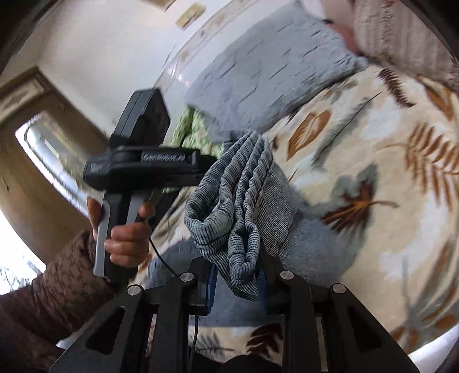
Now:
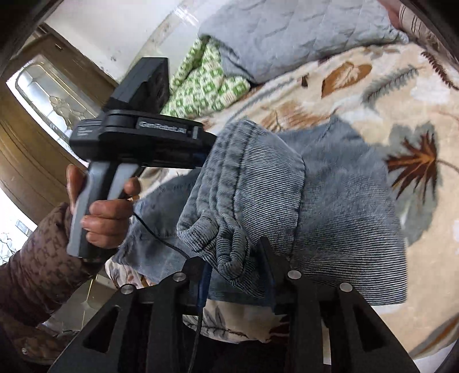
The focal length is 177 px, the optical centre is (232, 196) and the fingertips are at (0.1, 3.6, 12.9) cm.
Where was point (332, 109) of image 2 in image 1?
[291, 174]
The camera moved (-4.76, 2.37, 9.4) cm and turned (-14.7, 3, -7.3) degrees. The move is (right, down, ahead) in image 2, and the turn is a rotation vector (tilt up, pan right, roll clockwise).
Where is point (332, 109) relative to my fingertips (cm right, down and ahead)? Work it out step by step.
Match in image 1: (291, 174)
Lens distortion: too large to triangulate
Estimated depth ≈ 22.2 cm
Right of the camera ≈ 15.8 cm
Down from the camera ≈ -13.8 cm
From the fingertips = (right, down, depth) − fingertips = (15.8, -13.8, 22.2) − (0.1, 3.6, 12.9) = (15.7, -17.4, 9.3) cm
Is that point where the fingertips would close? no
